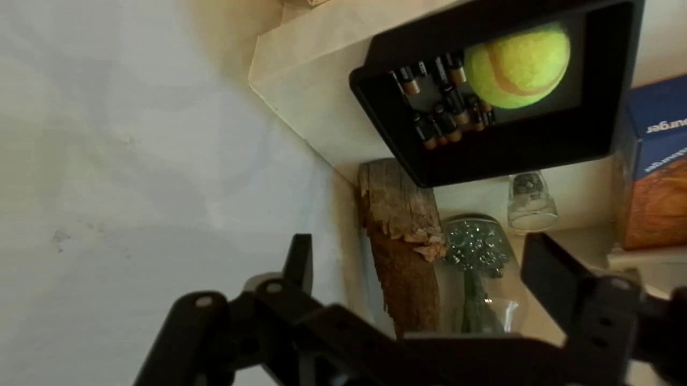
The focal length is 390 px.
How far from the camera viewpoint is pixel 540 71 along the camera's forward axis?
233 millimetres

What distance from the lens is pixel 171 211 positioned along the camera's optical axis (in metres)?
0.247

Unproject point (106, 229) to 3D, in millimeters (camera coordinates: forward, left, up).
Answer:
(209, 128, -18)

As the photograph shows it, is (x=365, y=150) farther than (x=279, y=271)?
Yes

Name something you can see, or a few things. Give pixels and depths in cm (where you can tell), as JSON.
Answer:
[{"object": "glass vase", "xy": [477, 246]}, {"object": "blue box", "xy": [657, 129], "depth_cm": 30.2}, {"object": "ball", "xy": [518, 66], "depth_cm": 23.4}, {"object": "small glass", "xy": [532, 203]}, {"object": "shallow rectangular black tray", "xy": [499, 153], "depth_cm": 35.9}]

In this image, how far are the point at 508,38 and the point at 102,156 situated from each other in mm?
237

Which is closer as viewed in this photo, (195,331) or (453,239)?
(195,331)

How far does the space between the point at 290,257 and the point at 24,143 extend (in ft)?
0.475

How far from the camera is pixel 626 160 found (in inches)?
14.02

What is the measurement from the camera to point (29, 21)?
19.2 cm

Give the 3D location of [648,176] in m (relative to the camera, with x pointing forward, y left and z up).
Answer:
(0.350, -0.267, 0.017)

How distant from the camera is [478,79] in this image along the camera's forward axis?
255 millimetres

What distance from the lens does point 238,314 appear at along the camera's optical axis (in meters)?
0.111

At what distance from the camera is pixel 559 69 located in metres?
0.237

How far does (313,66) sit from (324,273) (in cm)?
20.2

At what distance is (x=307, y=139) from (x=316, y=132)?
0.056 ft

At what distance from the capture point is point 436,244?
0.412m
